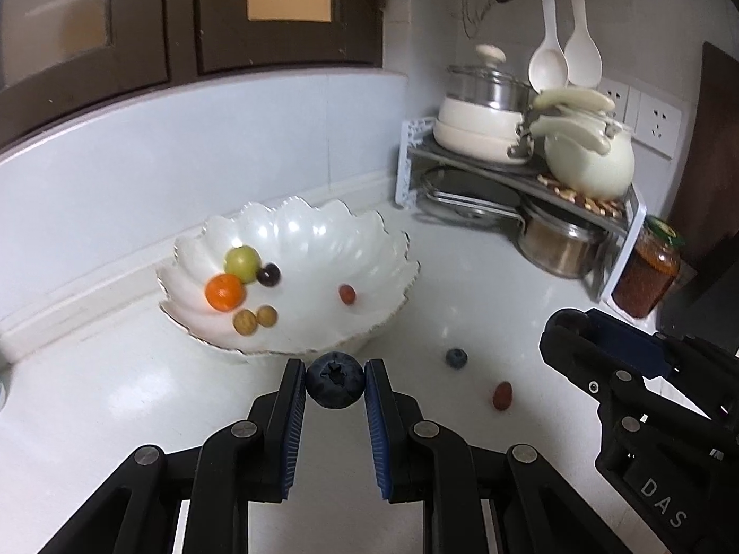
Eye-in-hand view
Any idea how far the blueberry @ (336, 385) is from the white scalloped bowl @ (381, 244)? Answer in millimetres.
Estimated: 307 millimetres.
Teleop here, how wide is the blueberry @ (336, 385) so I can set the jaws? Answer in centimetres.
Best guess: 2.2 centimetres.
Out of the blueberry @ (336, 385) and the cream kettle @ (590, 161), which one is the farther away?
The cream kettle, I'd say.
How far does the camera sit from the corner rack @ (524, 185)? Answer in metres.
Depth: 0.392 metres.
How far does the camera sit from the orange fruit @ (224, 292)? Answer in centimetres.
It's roughly 35.1 centimetres from the lens.
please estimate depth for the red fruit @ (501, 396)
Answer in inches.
Around 10.5 inches.
